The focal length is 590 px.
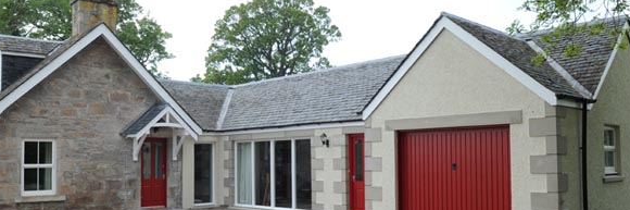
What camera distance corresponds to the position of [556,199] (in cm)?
926

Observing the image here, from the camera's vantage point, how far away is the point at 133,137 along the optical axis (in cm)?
1651

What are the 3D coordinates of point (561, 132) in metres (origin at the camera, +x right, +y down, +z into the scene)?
(3.85, 0.43, 9.49)

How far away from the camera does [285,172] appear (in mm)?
16835

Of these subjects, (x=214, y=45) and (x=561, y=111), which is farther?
(x=214, y=45)

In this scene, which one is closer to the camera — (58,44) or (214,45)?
(58,44)

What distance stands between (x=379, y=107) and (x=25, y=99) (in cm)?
924

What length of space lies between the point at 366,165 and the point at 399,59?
18.1 feet

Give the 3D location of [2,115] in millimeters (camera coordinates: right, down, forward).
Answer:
(-7826, 271, 14515)

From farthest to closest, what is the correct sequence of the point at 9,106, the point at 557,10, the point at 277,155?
the point at 277,155
the point at 9,106
the point at 557,10

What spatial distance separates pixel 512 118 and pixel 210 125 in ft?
36.4

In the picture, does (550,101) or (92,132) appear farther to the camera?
(92,132)

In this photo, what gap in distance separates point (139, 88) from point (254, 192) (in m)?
4.57

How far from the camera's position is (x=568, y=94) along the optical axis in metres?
9.68

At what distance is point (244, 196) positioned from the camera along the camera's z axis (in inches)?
710

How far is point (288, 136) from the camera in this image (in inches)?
654

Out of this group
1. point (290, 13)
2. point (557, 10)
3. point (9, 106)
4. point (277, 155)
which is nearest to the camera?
point (557, 10)

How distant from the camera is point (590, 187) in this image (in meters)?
10.5

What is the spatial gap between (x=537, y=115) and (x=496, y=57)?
1185 millimetres

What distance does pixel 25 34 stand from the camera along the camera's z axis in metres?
29.7

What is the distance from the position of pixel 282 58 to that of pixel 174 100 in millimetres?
23203

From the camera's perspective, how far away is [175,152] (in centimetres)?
1759

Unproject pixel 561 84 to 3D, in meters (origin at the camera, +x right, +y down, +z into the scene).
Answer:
(4.15, -0.35, 10.25)
